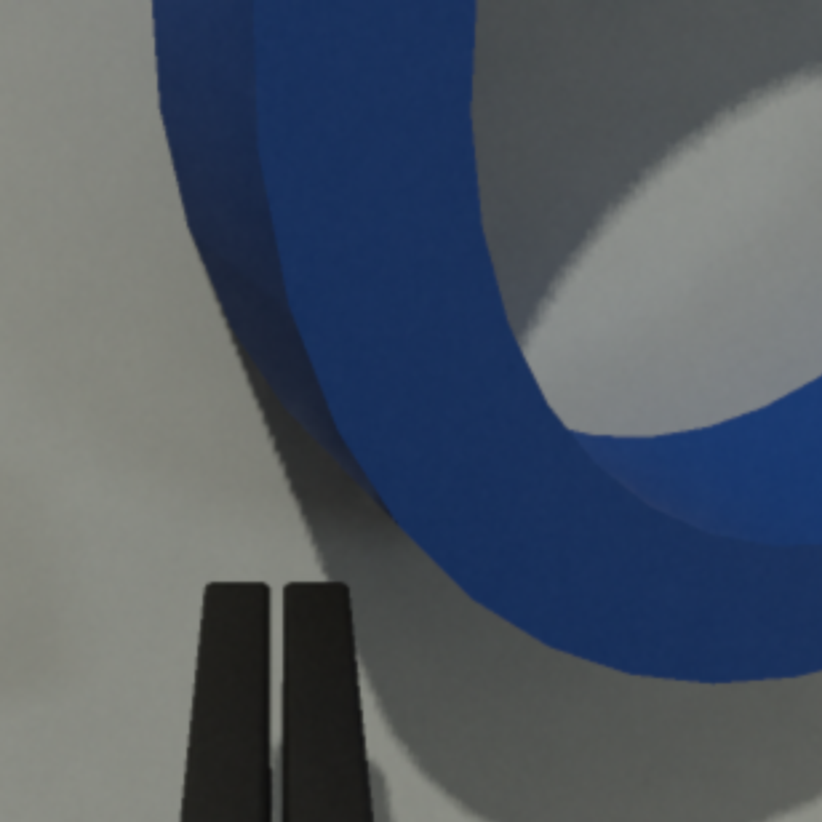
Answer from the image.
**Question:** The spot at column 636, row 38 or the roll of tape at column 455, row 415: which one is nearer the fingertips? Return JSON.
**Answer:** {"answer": "roll of tape at column 455, row 415"}

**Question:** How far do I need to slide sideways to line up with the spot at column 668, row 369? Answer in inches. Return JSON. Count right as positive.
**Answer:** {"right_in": 1.5}

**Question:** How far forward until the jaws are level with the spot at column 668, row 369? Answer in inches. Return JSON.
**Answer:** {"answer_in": 1.2}

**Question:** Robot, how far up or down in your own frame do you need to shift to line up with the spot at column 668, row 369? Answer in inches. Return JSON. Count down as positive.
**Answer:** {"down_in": -0.6}

